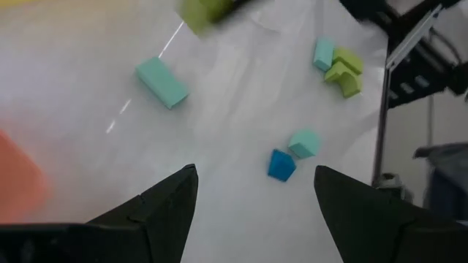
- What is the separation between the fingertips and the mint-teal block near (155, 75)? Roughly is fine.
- ~21 cm
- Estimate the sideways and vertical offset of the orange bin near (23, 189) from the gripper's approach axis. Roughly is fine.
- left: 20 cm / down: 6 cm
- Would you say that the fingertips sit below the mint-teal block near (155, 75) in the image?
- yes
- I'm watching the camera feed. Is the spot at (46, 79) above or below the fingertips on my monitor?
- above
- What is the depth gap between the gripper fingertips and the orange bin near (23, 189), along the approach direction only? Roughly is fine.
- ~8 cm
